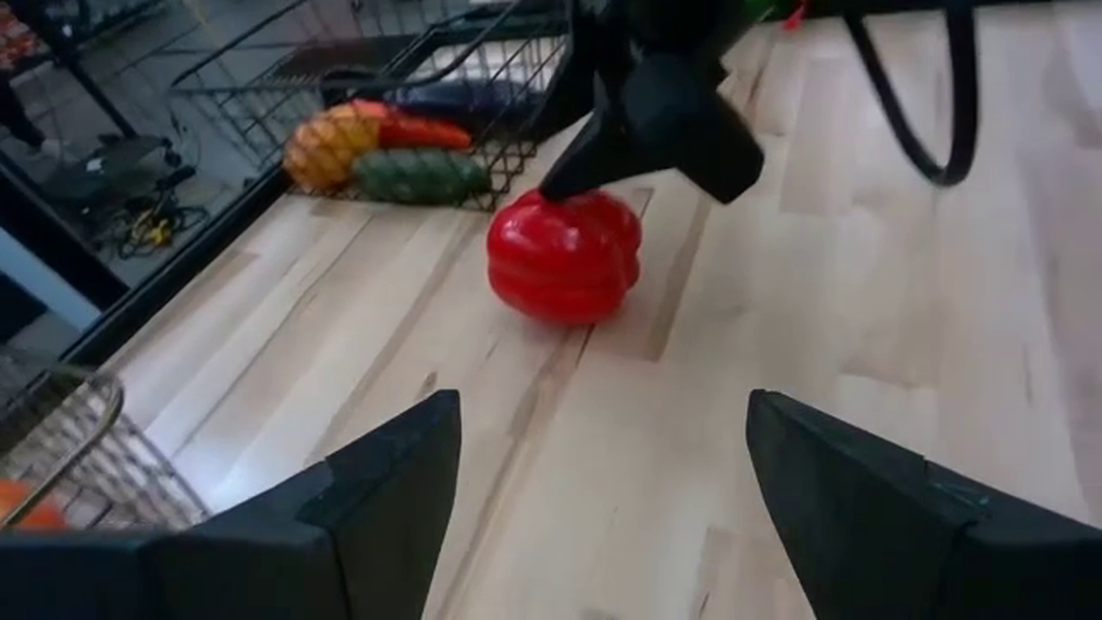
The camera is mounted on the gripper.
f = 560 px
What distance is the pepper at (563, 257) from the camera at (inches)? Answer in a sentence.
The camera sees the pepper at (563, 257) at a depth of 11.6in.
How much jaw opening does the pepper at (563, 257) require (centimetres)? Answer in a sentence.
A grasp on the pepper at (563, 257) requires a jaw opening of about 8.3cm.
